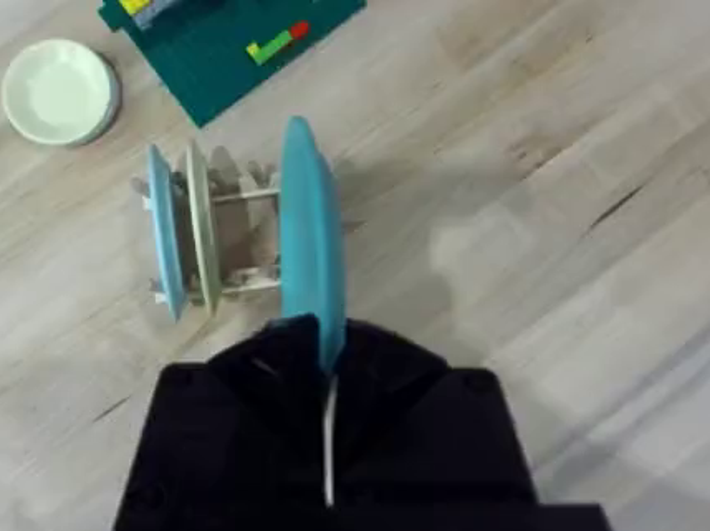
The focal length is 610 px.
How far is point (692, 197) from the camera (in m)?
0.456
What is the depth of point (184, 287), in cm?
39.3
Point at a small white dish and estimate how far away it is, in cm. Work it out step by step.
Position in the image: (62, 91)
Opposite edges: (0, 92), (121, 92)
Span in the image = 121 - 0 = 121 px
Real span ≈ 8.6 cm
Depth = focal length * real span / span in the image = 610 * 8.6 / 121 = 43.4 cm
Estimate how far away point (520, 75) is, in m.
0.461
